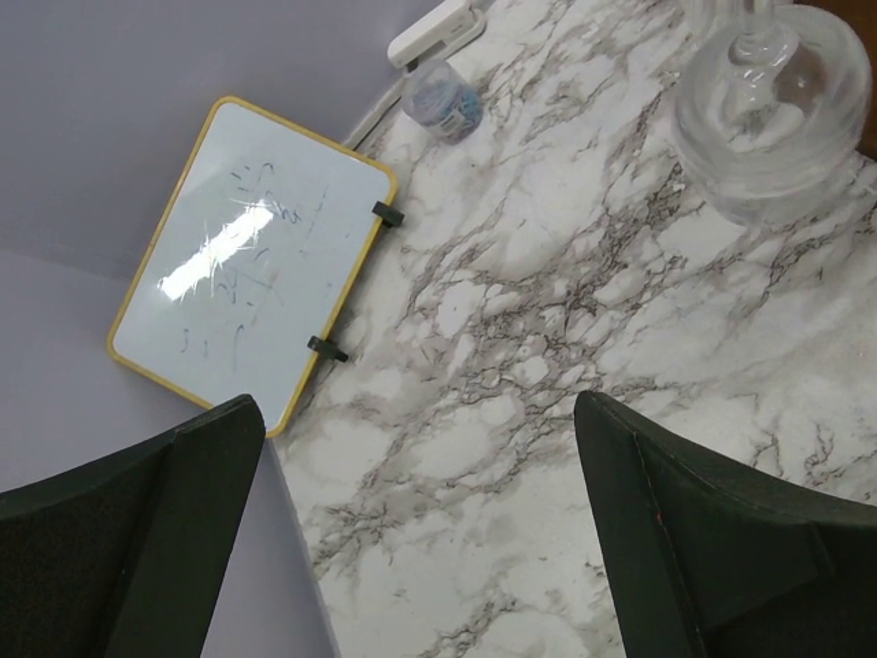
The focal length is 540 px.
How far ahead of the fingertips, along the approach axis, is the whiteboard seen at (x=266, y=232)?
Answer: Roughly 0.35 m.
Should the end effector go left or right so it's aligned with the whiteboard?
Answer: Left.
